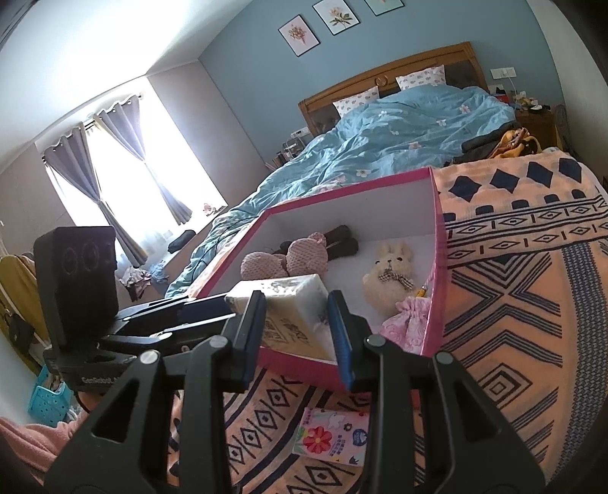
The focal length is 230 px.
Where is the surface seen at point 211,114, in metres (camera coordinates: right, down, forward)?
(-1.010, -1.500, 2.424)

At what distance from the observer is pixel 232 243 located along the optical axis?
2.303ft

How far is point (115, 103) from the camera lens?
1.725 m

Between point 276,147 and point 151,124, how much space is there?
1.546 meters

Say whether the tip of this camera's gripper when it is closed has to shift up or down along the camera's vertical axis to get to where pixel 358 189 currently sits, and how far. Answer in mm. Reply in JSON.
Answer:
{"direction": "up", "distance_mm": 103}

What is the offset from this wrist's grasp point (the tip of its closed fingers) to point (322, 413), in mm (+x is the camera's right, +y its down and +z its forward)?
(24, 121, 38)

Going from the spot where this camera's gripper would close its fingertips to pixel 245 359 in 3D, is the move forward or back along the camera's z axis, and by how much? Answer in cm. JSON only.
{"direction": "back", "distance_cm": 5.8}

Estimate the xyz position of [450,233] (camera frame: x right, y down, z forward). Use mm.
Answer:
(217, -8, 274)

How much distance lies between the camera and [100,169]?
1.718 meters

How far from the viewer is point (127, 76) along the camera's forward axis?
60.73 inches

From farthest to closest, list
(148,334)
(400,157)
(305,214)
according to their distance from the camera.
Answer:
1. (400,157)
2. (305,214)
3. (148,334)

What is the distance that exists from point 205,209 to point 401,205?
260.5cm

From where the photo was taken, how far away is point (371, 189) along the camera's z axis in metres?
0.293

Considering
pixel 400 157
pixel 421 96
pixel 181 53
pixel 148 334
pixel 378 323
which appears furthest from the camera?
pixel 181 53

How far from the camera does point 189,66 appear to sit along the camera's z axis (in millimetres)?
2153

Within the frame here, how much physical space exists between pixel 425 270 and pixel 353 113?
1.697m

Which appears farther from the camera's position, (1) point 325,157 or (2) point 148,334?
(1) point 325,157

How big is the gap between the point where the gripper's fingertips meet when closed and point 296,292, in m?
0.021

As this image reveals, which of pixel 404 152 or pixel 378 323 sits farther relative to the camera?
pixel 404 152

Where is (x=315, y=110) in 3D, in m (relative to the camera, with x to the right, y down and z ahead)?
(0.202, -1.252, 2.035)

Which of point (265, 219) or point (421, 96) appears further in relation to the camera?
point (421, 96)

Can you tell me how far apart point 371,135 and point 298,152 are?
1.455m

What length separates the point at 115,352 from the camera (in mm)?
93

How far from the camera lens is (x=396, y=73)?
1.403 m

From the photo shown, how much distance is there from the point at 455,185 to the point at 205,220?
244.7cm

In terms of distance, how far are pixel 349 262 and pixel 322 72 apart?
7.078ft

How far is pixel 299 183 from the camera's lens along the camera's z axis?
1.149 meters
